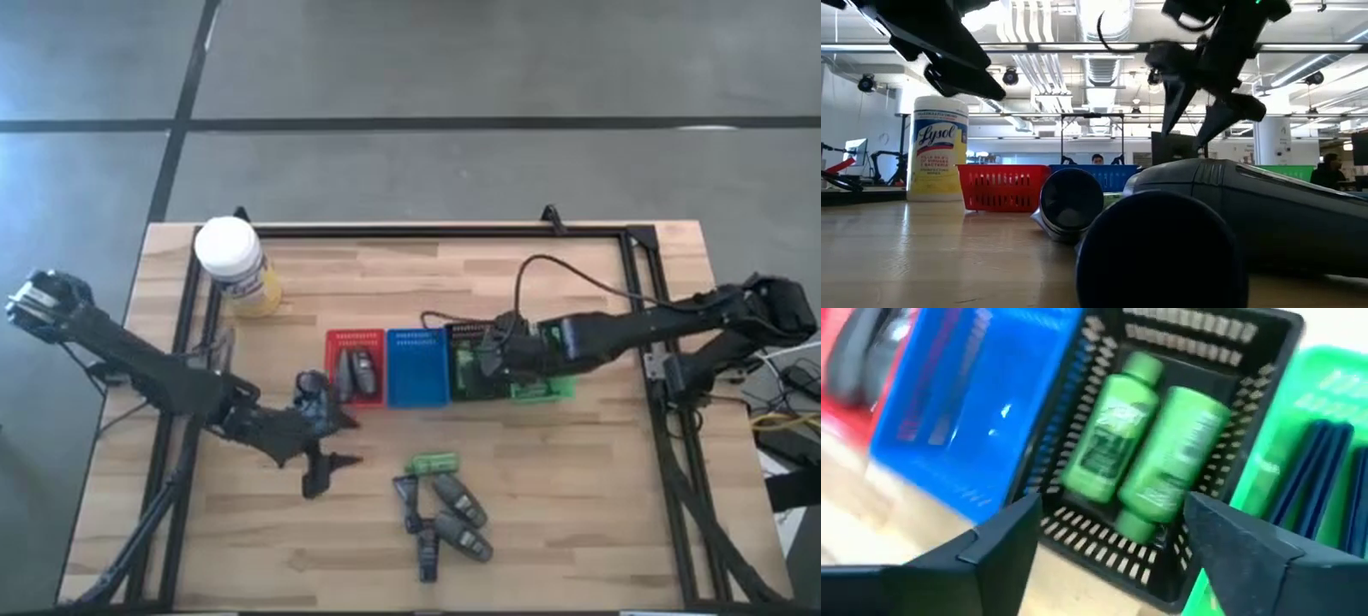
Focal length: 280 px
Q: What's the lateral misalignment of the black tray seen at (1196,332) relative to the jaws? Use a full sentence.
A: The horizontal offset in the image from the tool tip to the black tray seen at (1196,332) is 0.048 m to the right.
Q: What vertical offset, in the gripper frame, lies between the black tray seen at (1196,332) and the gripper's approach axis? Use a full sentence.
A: Aligning the fingers with the black tray seen at (1196,332), as seen in the wrist camera, takes a vertical move of 0.069 m up.
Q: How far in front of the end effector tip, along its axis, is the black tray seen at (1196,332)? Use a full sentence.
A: In the gripper's forward direction, the gap from the tips to the black tray seen at (1196,332) measures 0.078 m.
